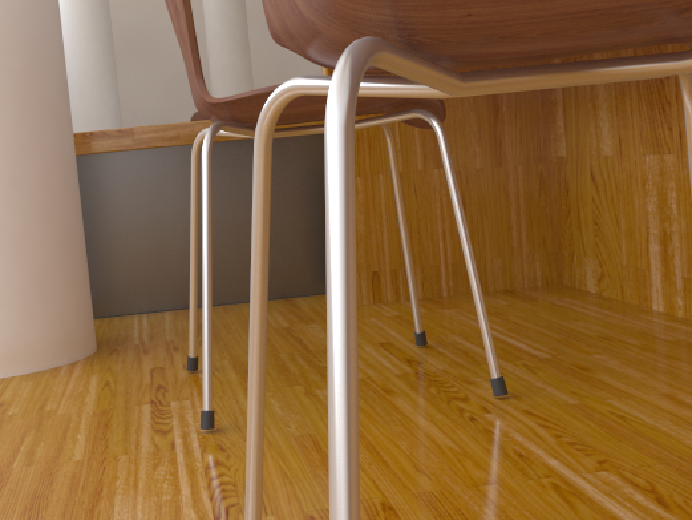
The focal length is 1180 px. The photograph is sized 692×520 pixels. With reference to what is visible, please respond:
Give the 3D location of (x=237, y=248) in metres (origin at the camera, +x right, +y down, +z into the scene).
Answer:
(-0.24, -0.03, 2.61)

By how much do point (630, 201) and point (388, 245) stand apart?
0.52m

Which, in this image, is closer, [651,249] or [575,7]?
[575,7]

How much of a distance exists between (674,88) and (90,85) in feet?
24.3

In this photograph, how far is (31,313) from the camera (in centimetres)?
192

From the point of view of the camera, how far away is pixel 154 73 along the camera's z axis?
13206 millimetres

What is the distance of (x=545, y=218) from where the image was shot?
8.10ft

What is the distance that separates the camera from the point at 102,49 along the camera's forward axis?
8841 millimetres

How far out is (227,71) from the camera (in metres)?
11.6

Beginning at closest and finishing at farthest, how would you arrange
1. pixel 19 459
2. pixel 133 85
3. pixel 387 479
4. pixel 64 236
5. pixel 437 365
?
1. pixel 387 479
2. pixel 19 459
3. pixel 437 365
4. pixel 64 236
5. pixel 133 85

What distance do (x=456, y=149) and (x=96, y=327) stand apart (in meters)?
0.83

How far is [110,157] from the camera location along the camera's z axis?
8.37 feet

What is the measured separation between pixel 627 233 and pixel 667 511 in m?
1.18

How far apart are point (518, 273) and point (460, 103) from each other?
1.21ft

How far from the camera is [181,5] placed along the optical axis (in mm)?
1442

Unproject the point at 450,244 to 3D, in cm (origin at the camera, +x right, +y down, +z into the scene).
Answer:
(21, -3, 244)

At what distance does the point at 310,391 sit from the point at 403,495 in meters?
0.51

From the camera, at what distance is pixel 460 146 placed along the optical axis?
7.96 ft

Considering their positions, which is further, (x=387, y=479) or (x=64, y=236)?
(x=64, y=236)

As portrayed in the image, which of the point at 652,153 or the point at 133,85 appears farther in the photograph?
the point at 133,85

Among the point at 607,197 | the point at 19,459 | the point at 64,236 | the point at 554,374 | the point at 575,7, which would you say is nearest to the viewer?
the point at 575,7

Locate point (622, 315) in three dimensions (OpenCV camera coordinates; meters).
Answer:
(0.46, 0.09, 2.01)

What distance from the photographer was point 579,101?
90.0 inches
